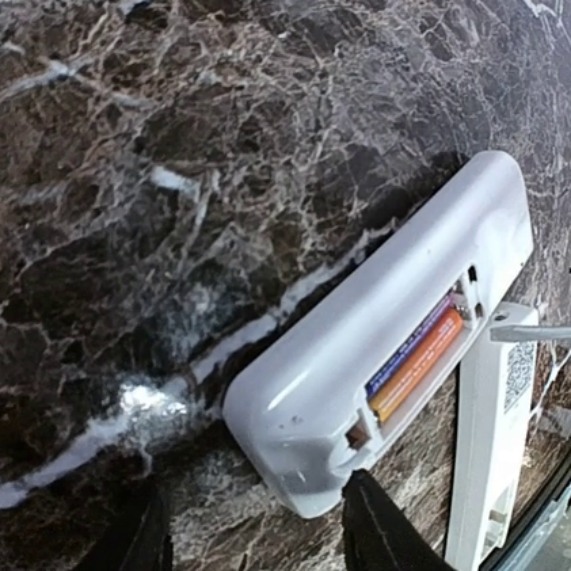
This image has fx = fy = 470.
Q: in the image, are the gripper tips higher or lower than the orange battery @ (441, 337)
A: lower
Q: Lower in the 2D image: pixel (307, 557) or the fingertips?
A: pixel (307, 557)
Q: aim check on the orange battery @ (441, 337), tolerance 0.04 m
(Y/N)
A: N
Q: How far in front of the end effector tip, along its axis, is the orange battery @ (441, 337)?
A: approximately 0.038 m
